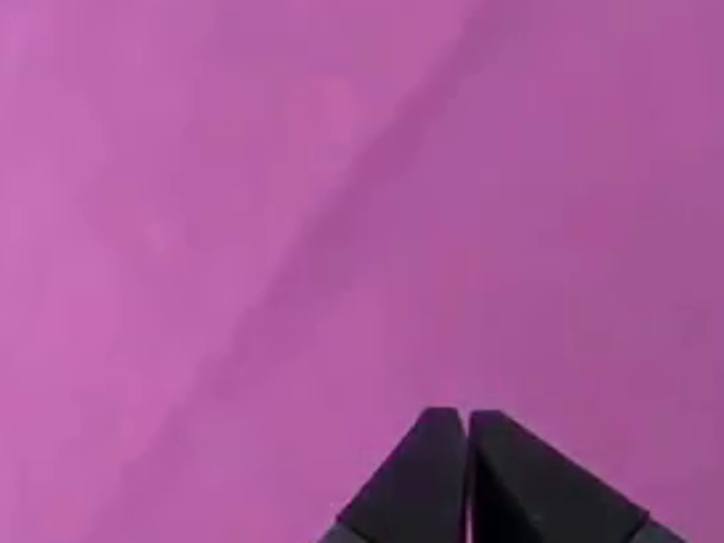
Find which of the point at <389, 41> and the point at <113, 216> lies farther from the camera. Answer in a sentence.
Comparing the point at <389, 41> with the point at <113, 216>, the object at greater depth is the point at <113, 216>.
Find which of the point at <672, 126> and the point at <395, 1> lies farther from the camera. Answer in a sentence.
Comparing the point at <672, 126> with the point at <395, 1>, the object at greater depth is the point at <395, 1>.
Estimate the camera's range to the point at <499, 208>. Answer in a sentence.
The range from the camera to the point at <499, 208> is 6.1 inches.
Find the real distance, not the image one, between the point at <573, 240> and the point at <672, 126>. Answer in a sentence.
The Euclidean distance from the point at <573, 240> to the point at <672, 126> measures 1.0 inches.
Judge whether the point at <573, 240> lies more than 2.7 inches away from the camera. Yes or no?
yes
